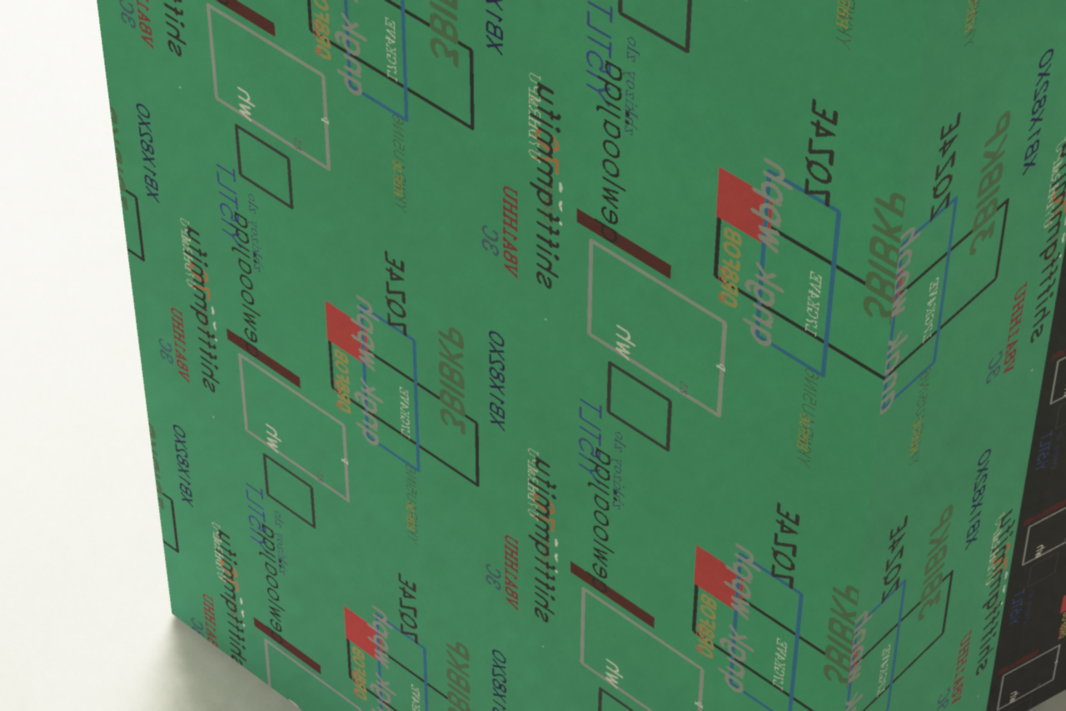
Operator: Verify: the spot at (450, 230) has smaller depth from the camera than the spot at (86, 229). True or false?
Robot: true
Operator: what is distance between the spot at (510, 617) and the spot at (1061, 434)
Robot: Somewhere around 124 millimetres.
Operator: Find the depth of the spot at (510, 617).
Robot: 665 millimetres, roughly.
Operator: Find the depth of the spot at (684, 196).
Robot: The camera is 543 millimetres from the spot at (684, 196).
Operator: Estimate depth: the spot at (261, 64).
Robot: Somewhere near 612 millimetres.
